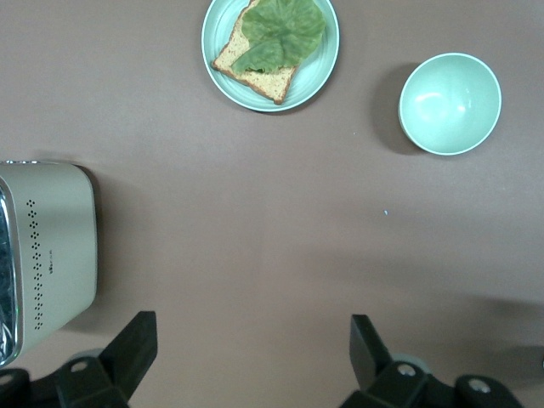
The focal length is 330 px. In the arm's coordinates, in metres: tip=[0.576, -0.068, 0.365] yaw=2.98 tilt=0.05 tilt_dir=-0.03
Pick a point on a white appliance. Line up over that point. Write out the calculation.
White appliance: at (48, 220)
Going straight down, the gripper lands at: (279, 224)
Offset right in the picture ≈ -0.295 m
Offset up in the picture ≈ 0.027 m
Picture right, in the arm's axes = (cos(yaw), sin(yaw)) = (cos(2.98), sin(2.98)) = (-0.987, 0.161)
Picture up, in the arm's axes = (-sin(yaw), cos(yaw)) = (-0.161, -0.987)
Move = offset right × picture right + offset up × picture up = -0.295 × (-0.987, 0.161) + 0.027 × (-0.161, -0.987) = (0.287, -0.074) m
Goal = tip + move = (0.576, -0.068) + (0.287, -0.074) = (0.863, -0.142) m
Length of the move = √(0.287² + (-0.074)²) = 0.296 m
Lined up already (within 0.02 m)? 0.296 ≥ 0.02, so no
